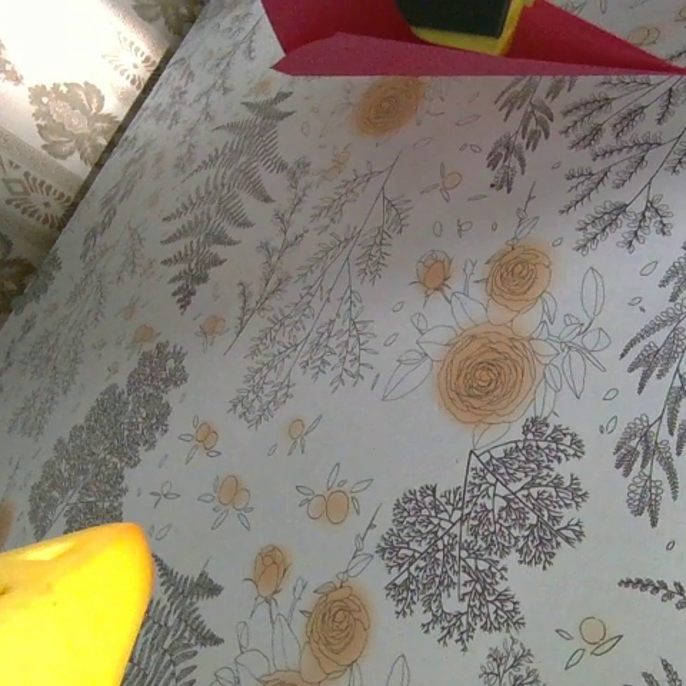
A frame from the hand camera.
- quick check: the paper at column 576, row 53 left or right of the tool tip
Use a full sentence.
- With respect to the fingers, the paper at column 576, row 53 is located on the right.
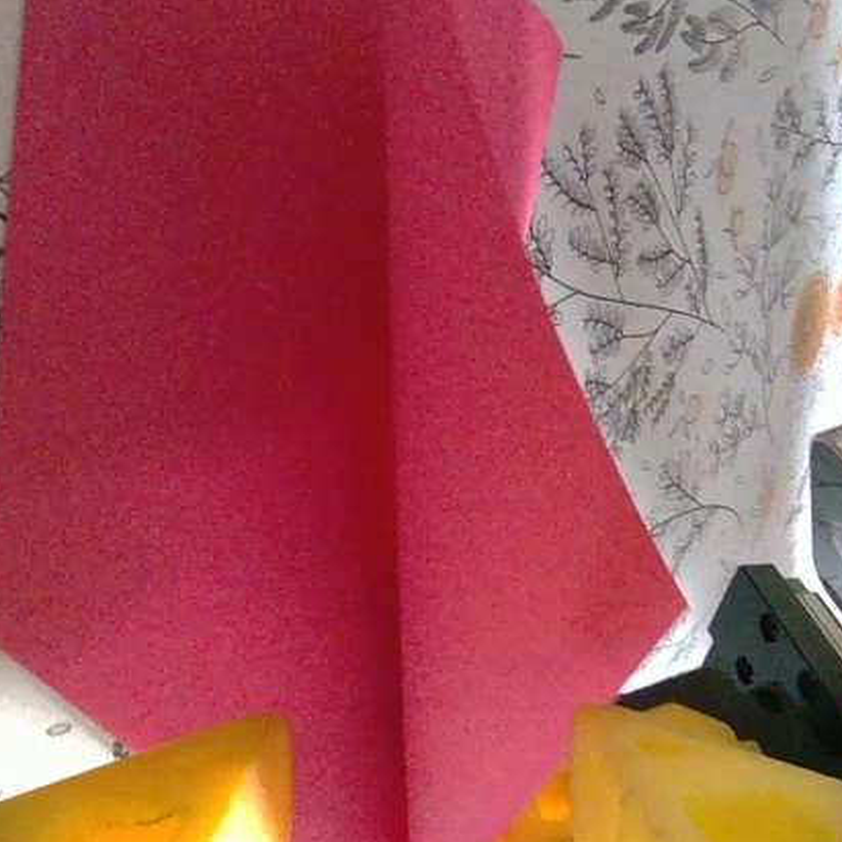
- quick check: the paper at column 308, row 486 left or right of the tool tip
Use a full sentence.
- With respect to the fingers, the paper at column 308, row 486 is located on the left.
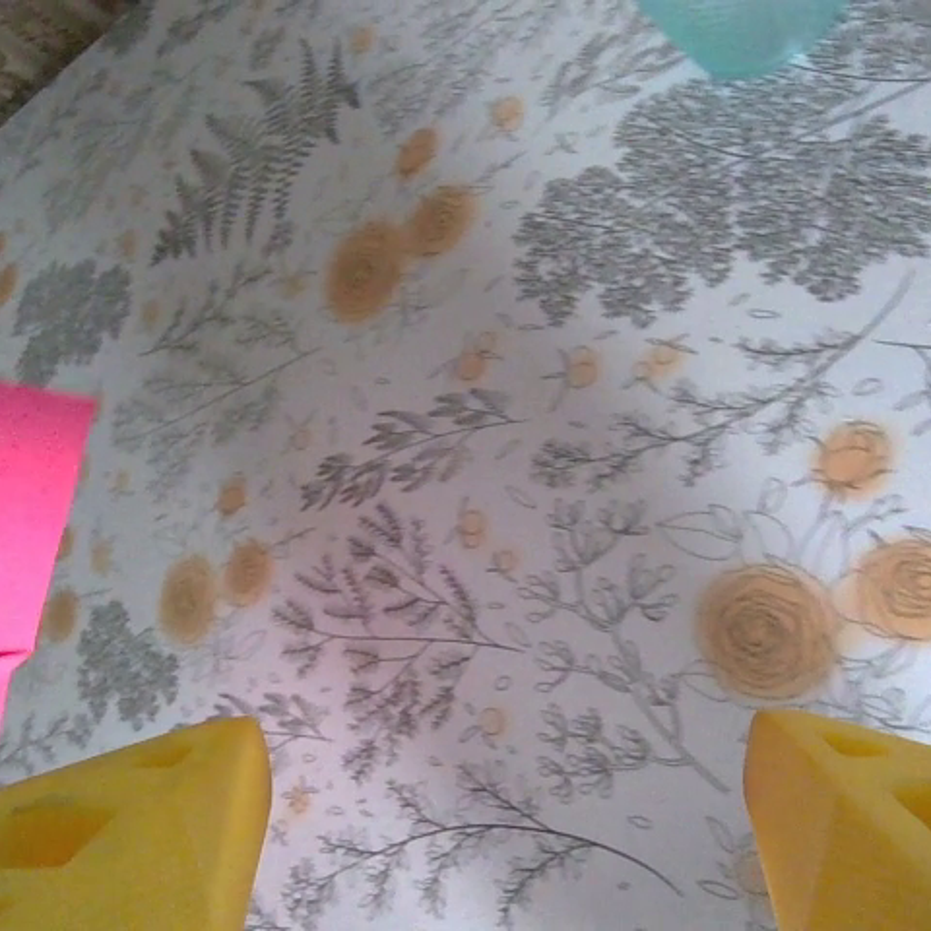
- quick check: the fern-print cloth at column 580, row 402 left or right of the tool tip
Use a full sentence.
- With respect to the fingers, the fern-print cloth at column 580, row 402 is located on the right.
